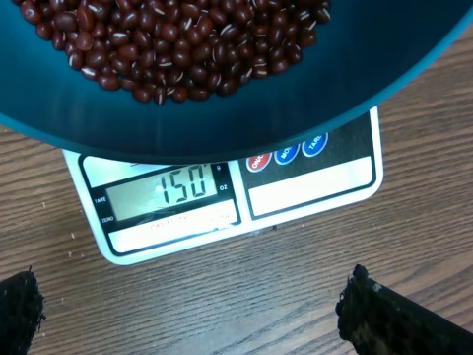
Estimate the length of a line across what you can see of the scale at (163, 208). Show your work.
Real size ≈ 15.3 cm
Edge pixels: (84, 209), (381, 168)
Size in the image = sqrt((381 - 84)^2 + (209 - 168)^2) = 300 px
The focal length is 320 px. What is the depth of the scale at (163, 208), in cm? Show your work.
Depth = focal length * real size / size in the image = 320 * 15.3 / 300 = 16.3 cm
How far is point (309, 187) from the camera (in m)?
0.164
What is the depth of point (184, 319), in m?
0.187
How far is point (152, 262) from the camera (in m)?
0.182
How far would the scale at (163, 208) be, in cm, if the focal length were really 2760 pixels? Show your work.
Depth = focal length * real size / size in the image = 2760 * 15.3 / 300 = 140.8 cm
